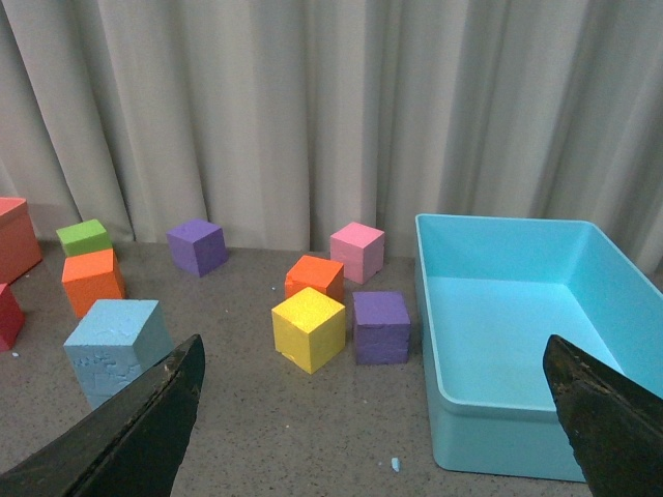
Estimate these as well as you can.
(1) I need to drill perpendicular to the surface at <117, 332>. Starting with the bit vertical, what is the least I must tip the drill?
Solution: 2 deg
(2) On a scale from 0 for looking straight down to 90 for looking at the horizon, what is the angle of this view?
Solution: 60 deg
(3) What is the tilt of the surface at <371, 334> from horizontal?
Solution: 88 deg
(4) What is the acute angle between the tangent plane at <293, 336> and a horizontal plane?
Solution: 89 deg
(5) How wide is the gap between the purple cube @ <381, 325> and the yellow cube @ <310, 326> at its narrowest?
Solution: 1 cm
